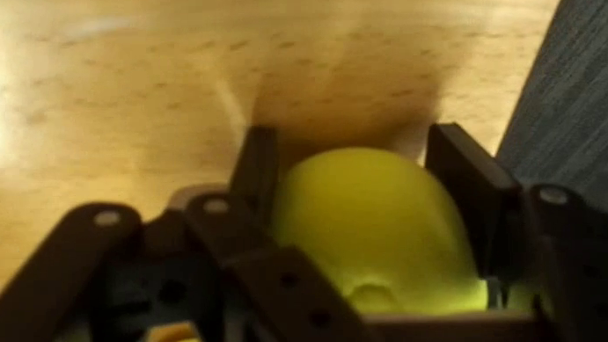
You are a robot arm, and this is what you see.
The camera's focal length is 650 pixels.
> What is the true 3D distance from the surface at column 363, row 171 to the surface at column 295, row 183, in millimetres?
roughly 16 mm
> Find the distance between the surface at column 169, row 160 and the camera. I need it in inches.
roughly 6.4 in
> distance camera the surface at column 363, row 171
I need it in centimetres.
roughly 14.2 cm
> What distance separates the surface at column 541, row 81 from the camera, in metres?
roughly 1.148 m
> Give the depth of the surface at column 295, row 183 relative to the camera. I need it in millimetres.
roughly 146 mm
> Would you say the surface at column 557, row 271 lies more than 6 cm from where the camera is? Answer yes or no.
yes
